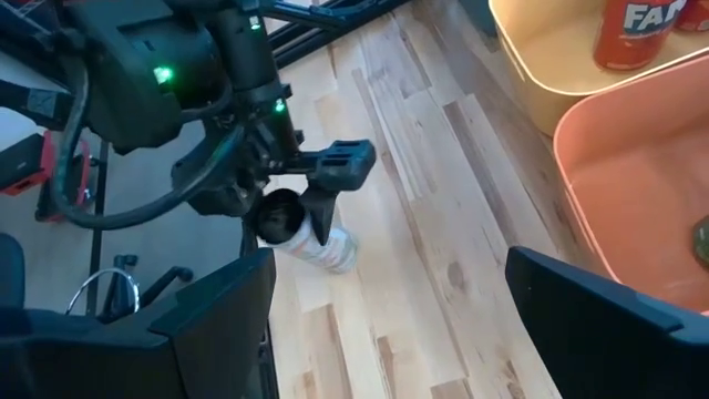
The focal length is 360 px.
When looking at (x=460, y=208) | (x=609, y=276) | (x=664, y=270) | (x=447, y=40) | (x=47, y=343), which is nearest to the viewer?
(x=47, y=343)

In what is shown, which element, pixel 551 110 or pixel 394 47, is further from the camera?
pixel 394 47

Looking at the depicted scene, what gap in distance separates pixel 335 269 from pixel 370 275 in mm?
45

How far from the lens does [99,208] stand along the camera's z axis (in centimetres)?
211.1

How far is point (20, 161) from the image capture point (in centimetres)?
196.1

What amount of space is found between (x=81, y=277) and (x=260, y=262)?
2.425 metres

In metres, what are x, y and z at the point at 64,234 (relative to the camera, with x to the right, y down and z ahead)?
(-1.780, 0.207, 2.130)

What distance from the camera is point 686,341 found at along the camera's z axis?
0.182 feet

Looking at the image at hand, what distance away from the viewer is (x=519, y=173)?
42.7 centimetres

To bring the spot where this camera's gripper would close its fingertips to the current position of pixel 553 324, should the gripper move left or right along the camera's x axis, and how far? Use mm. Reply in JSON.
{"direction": "right", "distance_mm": 35}

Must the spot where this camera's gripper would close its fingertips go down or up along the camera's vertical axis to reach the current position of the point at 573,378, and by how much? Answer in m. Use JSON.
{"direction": "down", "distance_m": 0.021}

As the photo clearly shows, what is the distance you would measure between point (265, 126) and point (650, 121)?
0.359m

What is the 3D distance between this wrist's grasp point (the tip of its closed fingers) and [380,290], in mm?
341

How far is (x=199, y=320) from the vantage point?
0.066 m

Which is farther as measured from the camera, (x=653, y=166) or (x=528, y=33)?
(x=528, y=33)

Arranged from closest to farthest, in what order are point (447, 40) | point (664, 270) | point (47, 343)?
point (47, 343) < point (664, 270) < point (447, 40)

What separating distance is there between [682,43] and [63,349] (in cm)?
57.7

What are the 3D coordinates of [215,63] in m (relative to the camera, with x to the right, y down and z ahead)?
(-0.091, -0.085, 0.223)

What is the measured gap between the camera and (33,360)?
36 mm

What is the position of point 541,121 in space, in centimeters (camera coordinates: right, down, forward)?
(20.2, -8.8, 40.3)

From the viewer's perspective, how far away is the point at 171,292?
1.698 meters

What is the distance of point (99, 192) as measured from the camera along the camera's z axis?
2.166 metres

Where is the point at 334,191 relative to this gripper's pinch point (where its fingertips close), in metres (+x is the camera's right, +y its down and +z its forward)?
(-0.032, -0.025, 0.170)

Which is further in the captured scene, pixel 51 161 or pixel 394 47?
pixel 51 161

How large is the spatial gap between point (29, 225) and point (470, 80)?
9.574 ft

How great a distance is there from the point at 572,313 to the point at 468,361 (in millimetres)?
339

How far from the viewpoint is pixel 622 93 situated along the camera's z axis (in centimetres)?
30.3
